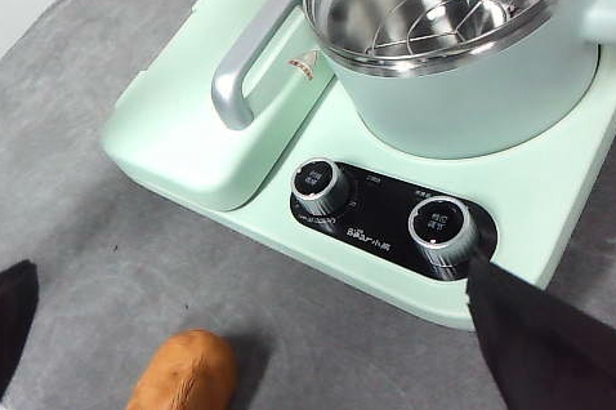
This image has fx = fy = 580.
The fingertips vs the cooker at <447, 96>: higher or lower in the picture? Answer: lower
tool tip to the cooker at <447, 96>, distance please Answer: roughly 215 millimetres
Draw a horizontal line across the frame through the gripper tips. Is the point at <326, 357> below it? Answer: yes
